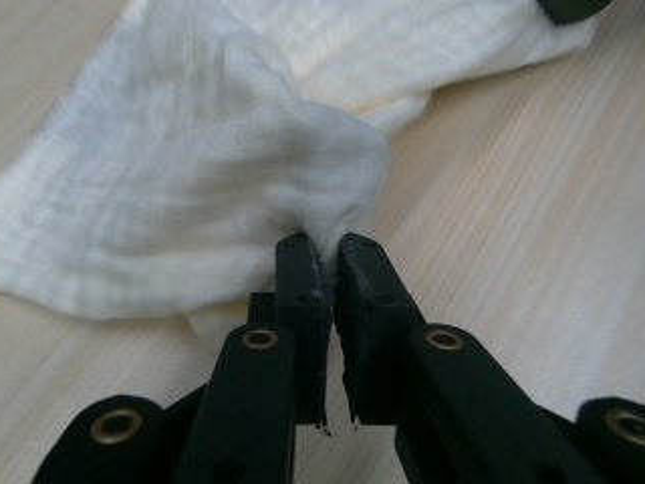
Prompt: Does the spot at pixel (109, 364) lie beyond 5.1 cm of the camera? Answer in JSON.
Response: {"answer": true}

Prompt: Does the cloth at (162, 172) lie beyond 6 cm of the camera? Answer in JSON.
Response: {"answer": true}

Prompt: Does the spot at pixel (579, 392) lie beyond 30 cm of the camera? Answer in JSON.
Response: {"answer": false}

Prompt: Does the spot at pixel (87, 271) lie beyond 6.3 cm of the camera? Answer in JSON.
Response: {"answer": true}

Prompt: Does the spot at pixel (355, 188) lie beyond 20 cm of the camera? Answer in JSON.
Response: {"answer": false}

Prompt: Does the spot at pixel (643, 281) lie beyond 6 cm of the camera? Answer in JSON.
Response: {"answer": true}

